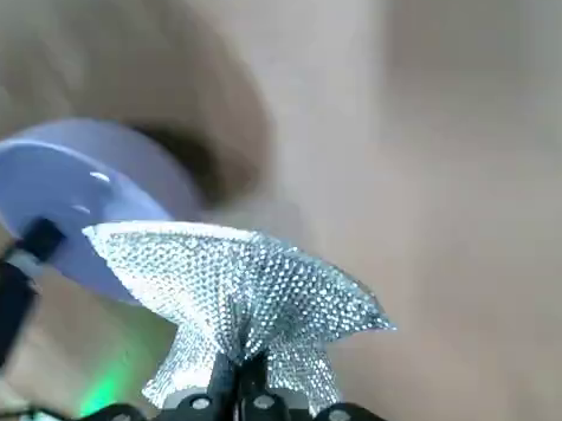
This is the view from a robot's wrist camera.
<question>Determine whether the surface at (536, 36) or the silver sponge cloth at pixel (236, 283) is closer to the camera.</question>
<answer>the silver sponge cloth at pixel (236, 283)</answer>
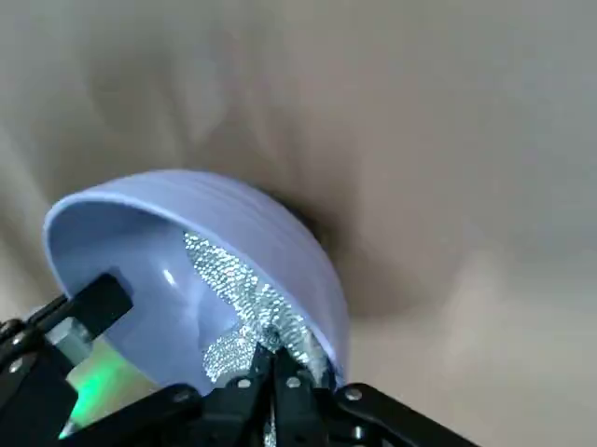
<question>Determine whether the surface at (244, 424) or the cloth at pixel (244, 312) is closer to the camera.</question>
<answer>the surface at (244, 424)</answer>
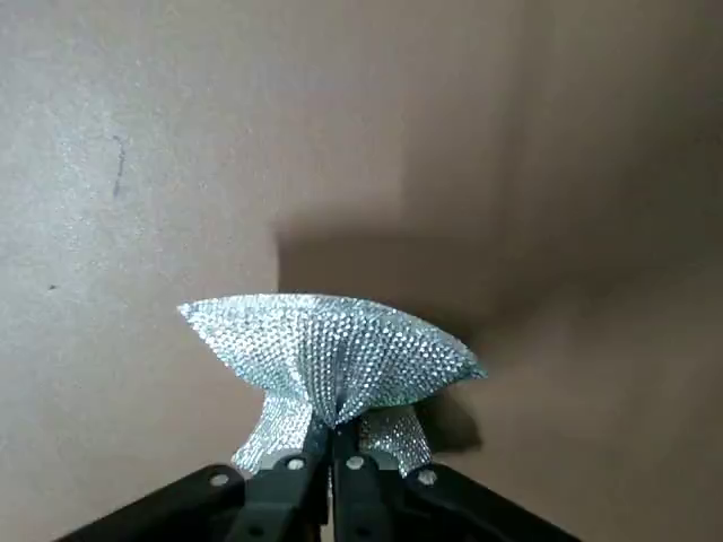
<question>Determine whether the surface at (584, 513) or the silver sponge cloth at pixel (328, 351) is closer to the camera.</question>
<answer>the silver sponge cloth at pixel (328, 351)</answer>
